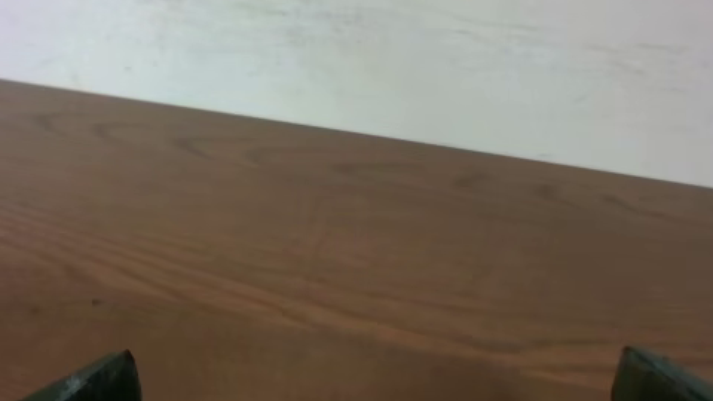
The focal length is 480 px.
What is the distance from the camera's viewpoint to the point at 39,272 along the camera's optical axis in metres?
0.369

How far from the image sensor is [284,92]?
0.631 m

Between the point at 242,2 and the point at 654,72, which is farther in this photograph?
the point at 242,2

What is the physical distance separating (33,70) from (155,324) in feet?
1.860

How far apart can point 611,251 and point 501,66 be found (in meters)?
0.243

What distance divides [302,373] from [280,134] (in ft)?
1.221

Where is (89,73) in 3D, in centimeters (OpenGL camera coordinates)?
(-37.2, 17.7, -68.7)

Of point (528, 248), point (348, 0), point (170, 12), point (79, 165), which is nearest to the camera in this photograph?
point (528, 248)

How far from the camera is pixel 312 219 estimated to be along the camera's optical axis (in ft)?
1.488

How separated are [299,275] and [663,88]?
450 mm

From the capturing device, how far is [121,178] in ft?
1.625

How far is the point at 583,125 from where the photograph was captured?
1.840ft

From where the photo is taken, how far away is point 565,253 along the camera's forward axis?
0.429 metres

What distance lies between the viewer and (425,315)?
35.2 cm

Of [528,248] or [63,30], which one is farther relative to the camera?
[63,30]

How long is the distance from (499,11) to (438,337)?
1.227ft

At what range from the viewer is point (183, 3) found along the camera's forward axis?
23.89 inches

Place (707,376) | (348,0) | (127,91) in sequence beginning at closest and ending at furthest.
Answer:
(707,376) < (348,0) < (127,91)

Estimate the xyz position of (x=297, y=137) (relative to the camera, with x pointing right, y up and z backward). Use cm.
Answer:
(-7.3, 7.8, -60.8)

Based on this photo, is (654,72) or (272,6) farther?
(272,6)

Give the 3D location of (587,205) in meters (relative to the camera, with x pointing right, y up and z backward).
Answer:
(0.248, -0.006, -0.507)

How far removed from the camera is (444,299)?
369 mm

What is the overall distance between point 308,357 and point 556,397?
160 mm
